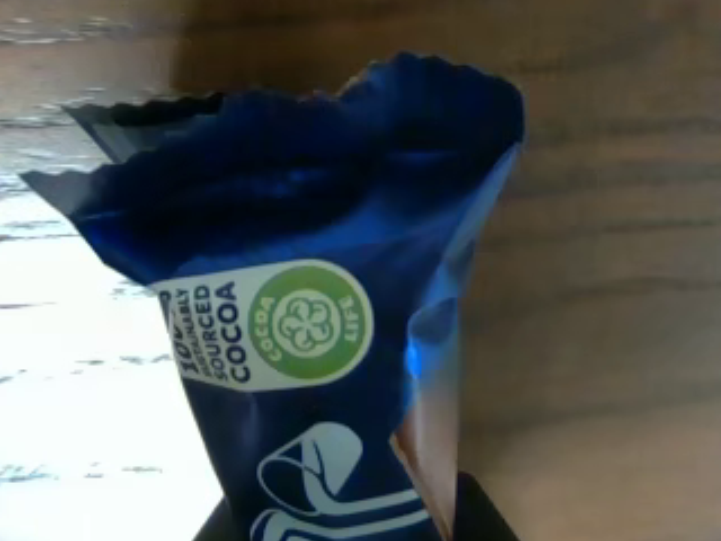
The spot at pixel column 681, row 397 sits 10 centimetres from the camera.
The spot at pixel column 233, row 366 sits 6 centimetres from the camera.
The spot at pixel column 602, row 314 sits 9 centimetres from the camera.
